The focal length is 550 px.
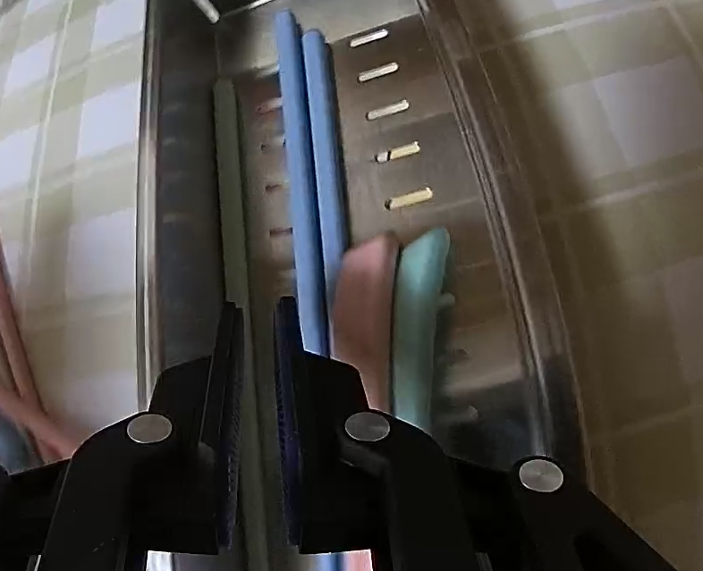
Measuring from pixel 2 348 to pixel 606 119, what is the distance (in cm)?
23.5

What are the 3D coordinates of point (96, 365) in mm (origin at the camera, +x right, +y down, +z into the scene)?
(-87, 31, 178)

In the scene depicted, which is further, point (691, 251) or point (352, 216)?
point (352, 216)

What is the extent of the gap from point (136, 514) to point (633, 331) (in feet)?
0.406

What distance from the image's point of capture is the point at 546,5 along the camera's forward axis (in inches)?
6.42

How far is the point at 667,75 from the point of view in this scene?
14.5cm

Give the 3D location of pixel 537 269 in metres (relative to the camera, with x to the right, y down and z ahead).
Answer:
(0.038, -0.002, 0.108)

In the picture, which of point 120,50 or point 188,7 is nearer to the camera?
point 188,7

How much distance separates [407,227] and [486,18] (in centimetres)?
7.9

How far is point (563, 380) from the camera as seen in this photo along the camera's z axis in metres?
0.102

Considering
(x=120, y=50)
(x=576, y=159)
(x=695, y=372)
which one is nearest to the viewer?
(x=695, y=372)

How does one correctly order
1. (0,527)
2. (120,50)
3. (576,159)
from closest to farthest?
(0,527)
(576,159)
(120,50)

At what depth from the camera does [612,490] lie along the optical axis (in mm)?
125

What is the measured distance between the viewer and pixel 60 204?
203mm

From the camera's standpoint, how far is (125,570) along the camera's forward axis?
57 millimetres

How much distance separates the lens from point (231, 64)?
195mm

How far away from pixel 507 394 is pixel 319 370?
6.3 centimetres

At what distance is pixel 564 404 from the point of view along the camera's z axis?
4.04 inches

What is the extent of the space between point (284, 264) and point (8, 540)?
0.387 ft

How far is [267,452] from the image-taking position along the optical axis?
0.499ft

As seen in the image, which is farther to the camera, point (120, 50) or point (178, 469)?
point (120, 50)

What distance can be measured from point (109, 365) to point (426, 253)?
0.371ft

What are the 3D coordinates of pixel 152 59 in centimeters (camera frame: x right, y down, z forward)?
(-6.1, -7.0, 15.4)
